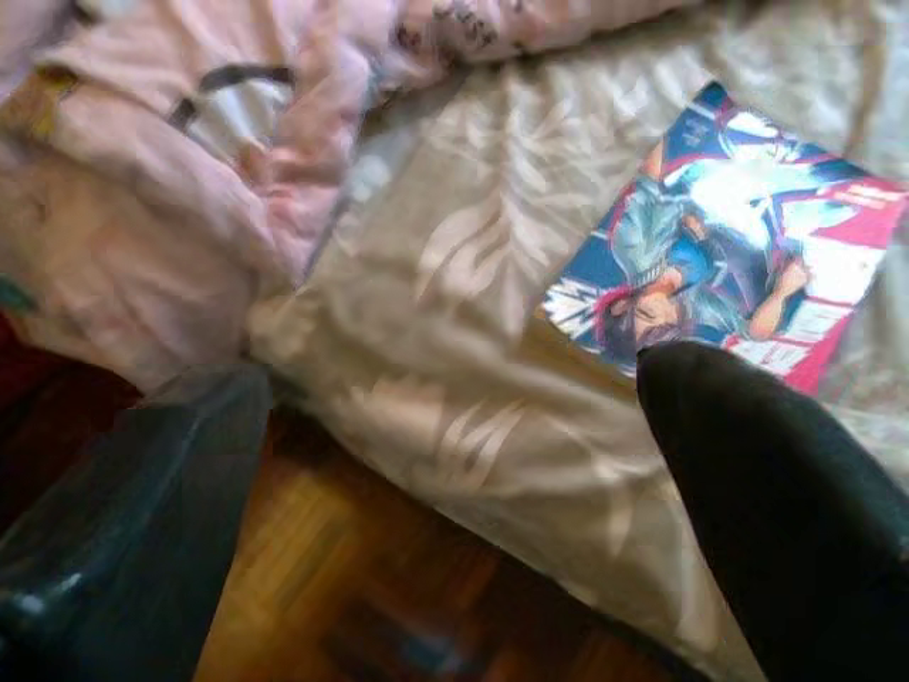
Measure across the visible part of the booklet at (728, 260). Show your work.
Actual size ≈ 13.2 cm
Edge pixels: (619, 199), (846, 326)
Apparent size = √((846 − 619)² + (326 − 199)²) = 260 px
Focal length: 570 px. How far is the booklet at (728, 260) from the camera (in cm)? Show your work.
Distance = focal length × actual size / apparent size = 570 × 13.2 / 260 = 28.9 cm
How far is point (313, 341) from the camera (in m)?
0.337
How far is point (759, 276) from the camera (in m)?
0.295
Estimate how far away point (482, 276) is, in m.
0.305
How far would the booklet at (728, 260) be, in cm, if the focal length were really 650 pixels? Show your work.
Distance = focal length × actual size / apparent size = 650 × 13.2 / 260 = 33.0 cm
